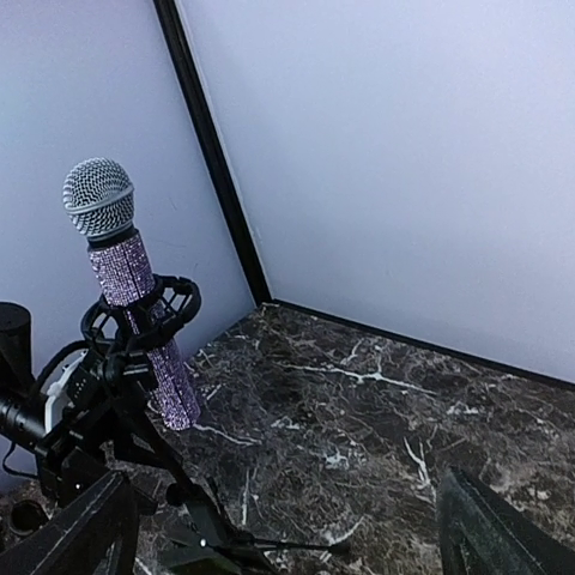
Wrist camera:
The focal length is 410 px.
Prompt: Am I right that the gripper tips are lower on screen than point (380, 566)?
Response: No.

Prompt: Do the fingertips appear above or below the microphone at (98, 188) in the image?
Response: In the image, the fingertips are below the microphone at (98, 188).

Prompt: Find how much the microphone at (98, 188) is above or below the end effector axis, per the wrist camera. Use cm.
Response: Moving 4.3 centimetres up aligns it.

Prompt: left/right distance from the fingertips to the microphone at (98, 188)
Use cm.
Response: Probably 11.9 centimetres to the left.

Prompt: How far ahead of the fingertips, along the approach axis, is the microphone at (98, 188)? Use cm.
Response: 17.6 centimetres.

